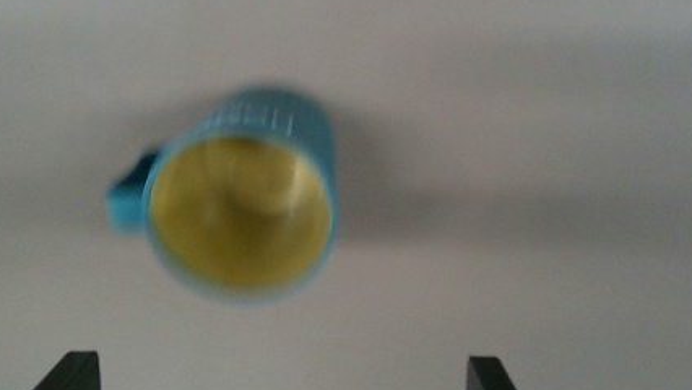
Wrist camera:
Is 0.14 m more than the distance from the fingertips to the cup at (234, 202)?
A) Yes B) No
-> B
